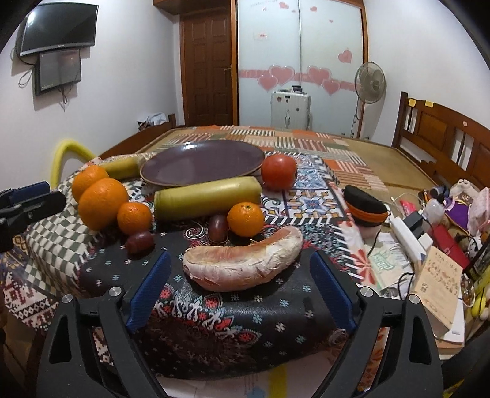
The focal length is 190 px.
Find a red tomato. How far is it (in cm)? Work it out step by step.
Position in the image: (278, 171)
Edge pixels: (278, 153), (278, 191)
Size in pixels = 191 - 153 = 38 px
Actual size: about 4.8 cm
Depth = focal length * actual size / size in pixels = 190 * 4.8 / 38 = 24.0 cm
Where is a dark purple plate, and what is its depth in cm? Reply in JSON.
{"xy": [202, 162], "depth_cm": 30.3}
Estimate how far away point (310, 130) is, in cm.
197.8
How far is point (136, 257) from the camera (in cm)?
14.9
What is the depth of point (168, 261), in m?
0.106
